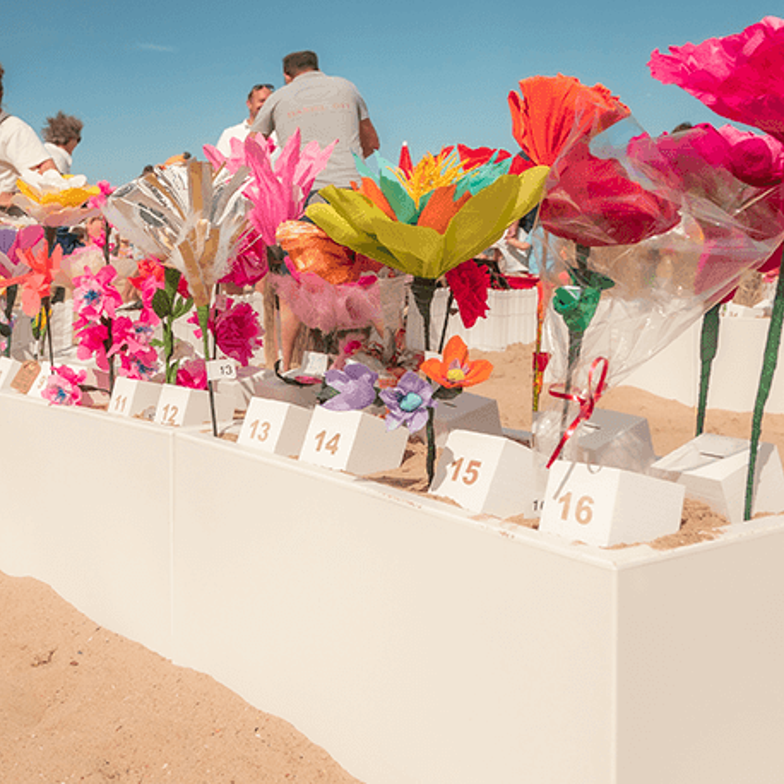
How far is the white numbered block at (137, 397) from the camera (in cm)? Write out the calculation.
Edges: (110, 395), (157, 402)
True span ≈ 10.6 cm
Span in pixels = √((157 - 110)² + (402 - 395)²) = 48 px
Focal length ≈ 990 px
Distance from the camera = focal length · true span / span in pixels = 990 · 10.6 / 48 = 218.6 cm
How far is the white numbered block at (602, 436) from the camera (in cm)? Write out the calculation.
Edges: (567, 442), (655, 457)
True span ≈ 13.4 cm
Span in pixels = √((655 - 567)² + (457 - 442)²) = 89 px
Distance from the camera = focal length · true span / span in pixels = 990 · 13.4 / 89 = 149.1 cm
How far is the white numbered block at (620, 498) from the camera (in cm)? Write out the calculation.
Edges: (544, 494), (680, 522)
True span ≈ 17.3 cm
Span in pixels = √((680 - 544)² + (522 - 494)²) = 139 px
Distance from the camera = focal length · true span / span in pixels = 990 · 17.3 / 139 = 123.2 cm
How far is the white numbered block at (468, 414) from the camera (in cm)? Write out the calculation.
Edges: (434, 417), (500, 417)
True span ≈ 12.3 cm
Span in pixels = 500 - 434 = 66 px
Distance from the camera = focal length · true span / span in pixels = 990 · 12.3 / 66 = 184.5 cm
